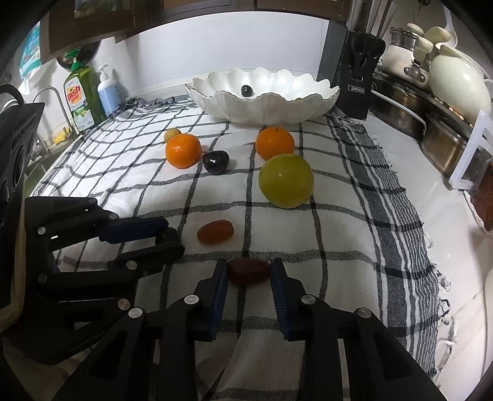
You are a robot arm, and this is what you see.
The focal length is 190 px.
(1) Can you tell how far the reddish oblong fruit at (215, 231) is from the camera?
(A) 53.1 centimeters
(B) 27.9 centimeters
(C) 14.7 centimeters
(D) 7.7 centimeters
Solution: C
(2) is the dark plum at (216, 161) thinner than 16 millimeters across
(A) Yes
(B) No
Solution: B
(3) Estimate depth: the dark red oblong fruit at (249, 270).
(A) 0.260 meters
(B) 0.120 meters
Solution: B
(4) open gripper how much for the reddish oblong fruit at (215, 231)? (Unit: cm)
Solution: 1.8 centimeters
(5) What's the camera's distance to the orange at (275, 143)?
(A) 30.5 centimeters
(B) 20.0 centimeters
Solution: B
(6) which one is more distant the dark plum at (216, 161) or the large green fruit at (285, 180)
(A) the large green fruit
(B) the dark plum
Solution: B
